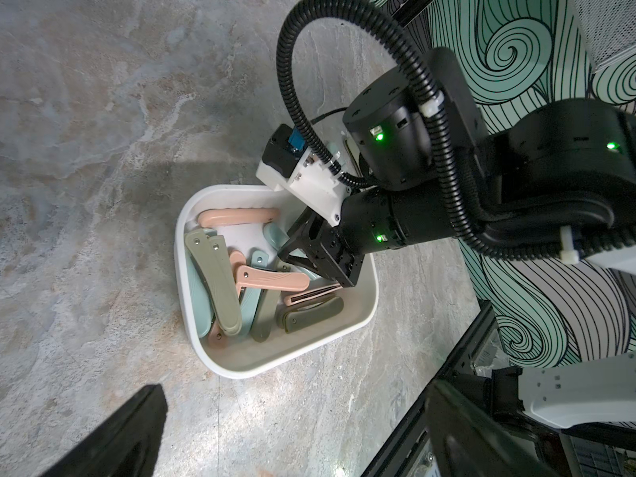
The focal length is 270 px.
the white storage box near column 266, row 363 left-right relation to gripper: left
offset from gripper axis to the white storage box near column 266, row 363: 2.5 centimeters left, 12.1 centimeters down
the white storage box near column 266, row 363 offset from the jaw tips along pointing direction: 11.5 centimeters
